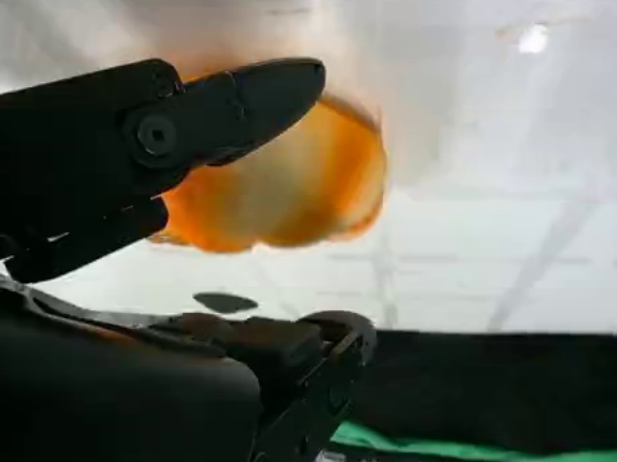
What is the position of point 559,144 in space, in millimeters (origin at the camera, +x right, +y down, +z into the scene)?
(88, -30, 191)

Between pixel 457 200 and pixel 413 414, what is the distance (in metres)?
0.65

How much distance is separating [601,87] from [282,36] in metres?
0.10

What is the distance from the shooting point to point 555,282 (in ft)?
1.13

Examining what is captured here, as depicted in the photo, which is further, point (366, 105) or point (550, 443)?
point (550, 443)

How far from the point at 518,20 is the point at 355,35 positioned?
1.61 inches

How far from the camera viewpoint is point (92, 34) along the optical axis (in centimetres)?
14.8

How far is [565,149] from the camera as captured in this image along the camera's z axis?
0.19 m

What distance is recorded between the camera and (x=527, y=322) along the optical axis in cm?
45.0

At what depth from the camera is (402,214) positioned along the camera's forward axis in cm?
25.5

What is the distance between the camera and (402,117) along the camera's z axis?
18.0 cm

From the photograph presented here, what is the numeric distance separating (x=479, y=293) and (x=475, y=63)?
254mm

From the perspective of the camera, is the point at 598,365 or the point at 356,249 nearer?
the point at 356,249

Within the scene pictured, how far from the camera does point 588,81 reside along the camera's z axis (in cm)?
15.8

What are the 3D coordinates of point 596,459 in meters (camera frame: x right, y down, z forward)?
(0.386, 0.309, 0.726)

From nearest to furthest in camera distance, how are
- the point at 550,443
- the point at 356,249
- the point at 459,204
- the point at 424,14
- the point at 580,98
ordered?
the point at 424,14, the point at 580,98, the point at 459,204, the point at 356,249, the point at 550,443

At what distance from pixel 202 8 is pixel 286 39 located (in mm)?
24

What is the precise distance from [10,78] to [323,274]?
0.767 ft

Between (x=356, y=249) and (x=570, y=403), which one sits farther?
(x=570, y=403)

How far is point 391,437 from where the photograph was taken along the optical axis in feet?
2.67

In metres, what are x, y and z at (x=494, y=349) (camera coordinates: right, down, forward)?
(0.274, 0.177, 0.798)

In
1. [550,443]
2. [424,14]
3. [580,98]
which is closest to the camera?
[424,14]

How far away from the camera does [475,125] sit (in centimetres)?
18.3
